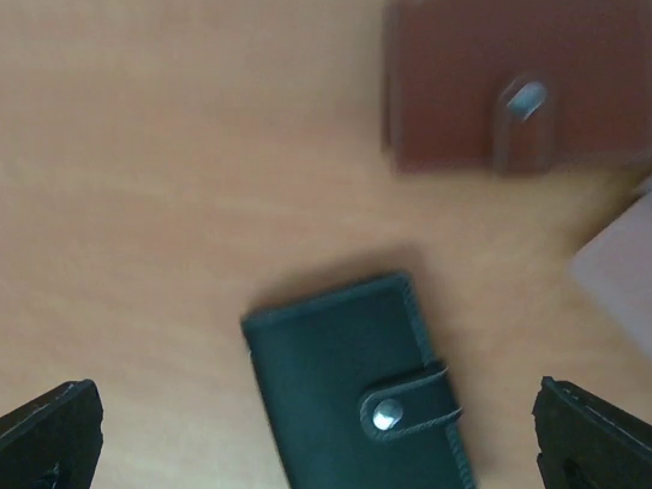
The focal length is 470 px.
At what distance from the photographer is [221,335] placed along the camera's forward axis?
21.9 cm

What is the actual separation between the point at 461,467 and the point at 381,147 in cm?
13.4

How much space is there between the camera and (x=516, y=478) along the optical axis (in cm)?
20.1

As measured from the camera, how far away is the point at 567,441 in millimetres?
83

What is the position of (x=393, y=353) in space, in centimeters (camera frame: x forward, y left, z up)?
(18.7, -2.6, -4.3)

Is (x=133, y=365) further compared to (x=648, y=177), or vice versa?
(x=133, y=365)

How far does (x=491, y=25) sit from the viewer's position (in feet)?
0.606

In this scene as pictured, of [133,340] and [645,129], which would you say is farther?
[133,340]

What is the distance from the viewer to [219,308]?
219 millimetres

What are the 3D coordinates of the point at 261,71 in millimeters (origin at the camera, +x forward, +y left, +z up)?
(215, 30, 80)

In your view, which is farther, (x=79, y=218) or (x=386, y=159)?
(x=79, y=218)

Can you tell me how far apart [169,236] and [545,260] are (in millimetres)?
167

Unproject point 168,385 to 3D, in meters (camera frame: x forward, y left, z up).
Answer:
(0.223, 0.075, -0.067)

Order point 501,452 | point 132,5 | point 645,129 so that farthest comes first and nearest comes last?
point 132,5, point 501,452, point 645,129

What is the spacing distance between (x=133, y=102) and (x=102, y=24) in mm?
43

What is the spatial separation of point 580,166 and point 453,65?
0.221 feet

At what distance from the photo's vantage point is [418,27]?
0.620ft

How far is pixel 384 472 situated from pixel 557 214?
0.126 metres

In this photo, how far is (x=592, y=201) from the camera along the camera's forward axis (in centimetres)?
19.5

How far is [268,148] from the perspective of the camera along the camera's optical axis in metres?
0.215

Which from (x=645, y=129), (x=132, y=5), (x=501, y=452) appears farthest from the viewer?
(x=132, y=5)

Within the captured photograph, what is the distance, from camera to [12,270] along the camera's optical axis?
0.234 meters

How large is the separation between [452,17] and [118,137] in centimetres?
16.1
